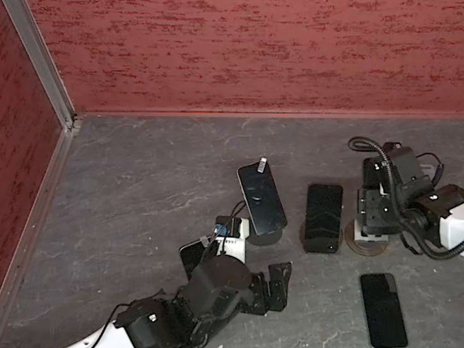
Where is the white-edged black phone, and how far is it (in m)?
(385, 320), 0.886 m
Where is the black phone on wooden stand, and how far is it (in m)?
(323, 203), 0.921 m
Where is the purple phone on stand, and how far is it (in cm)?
(260, 191), 96.2 cm
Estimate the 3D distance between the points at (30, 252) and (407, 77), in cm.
96.3
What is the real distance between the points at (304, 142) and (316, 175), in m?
0.11
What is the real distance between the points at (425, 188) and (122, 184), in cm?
70.2
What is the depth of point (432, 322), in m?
0.89
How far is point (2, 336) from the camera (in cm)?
89.2
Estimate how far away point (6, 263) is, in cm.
101.0
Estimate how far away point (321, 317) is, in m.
0.90
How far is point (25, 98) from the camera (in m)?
1.07
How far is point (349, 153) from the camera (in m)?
1.16
